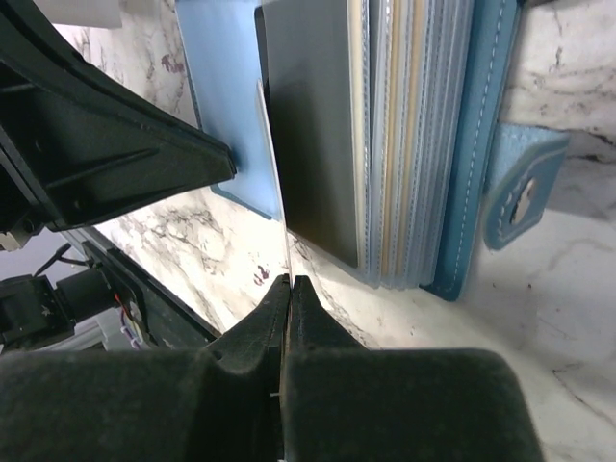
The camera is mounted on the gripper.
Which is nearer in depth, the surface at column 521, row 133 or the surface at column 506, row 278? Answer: the surface at column 521, row 133
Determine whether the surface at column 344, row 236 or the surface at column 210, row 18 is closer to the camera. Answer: the surface at column 344, row 236
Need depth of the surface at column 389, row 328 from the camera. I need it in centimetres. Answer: ~17 cm
